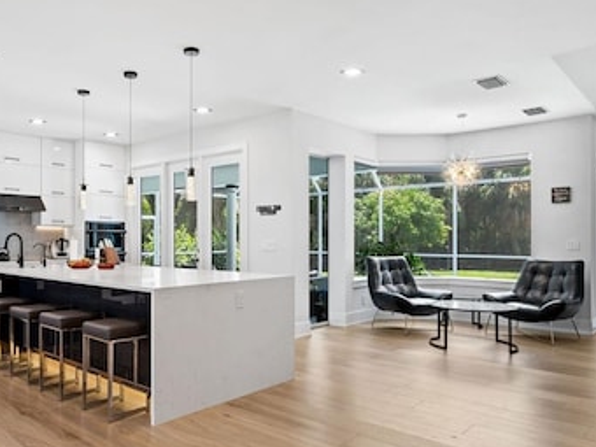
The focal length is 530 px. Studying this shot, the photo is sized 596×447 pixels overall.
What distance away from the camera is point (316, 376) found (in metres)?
4.69

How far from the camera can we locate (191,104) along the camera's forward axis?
604 centimetres

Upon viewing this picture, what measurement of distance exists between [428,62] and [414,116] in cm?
220

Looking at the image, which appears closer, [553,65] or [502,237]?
[553,65]

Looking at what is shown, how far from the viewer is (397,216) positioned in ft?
28.3

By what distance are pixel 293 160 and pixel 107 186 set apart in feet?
11.0

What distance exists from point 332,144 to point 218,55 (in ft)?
9.76

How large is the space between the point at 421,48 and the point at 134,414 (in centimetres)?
363

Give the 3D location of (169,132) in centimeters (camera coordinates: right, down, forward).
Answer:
(-189, -132, 753)

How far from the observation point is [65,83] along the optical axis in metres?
5.04

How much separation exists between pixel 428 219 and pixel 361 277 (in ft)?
5.23

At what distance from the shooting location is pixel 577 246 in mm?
7367

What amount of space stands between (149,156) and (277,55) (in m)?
4.05

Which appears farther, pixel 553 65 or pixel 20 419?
pixel 553 65

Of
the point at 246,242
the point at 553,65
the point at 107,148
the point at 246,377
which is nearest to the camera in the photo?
the point at 246,377

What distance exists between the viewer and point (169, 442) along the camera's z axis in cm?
302

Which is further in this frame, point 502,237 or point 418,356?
point 502,237

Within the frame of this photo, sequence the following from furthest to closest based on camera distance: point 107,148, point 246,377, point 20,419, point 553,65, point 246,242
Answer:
point 107,148 > point 246,242 > point 553,65 > point 246,377 > point 20,419

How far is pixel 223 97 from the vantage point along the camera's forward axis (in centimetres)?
583

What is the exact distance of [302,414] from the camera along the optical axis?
11.9ft

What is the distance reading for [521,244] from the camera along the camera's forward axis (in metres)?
8.25

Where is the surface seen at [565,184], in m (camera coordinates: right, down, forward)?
(3.38, -0.49, 7.50)

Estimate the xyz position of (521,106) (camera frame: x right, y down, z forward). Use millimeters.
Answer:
(2560, -1371, 6765)
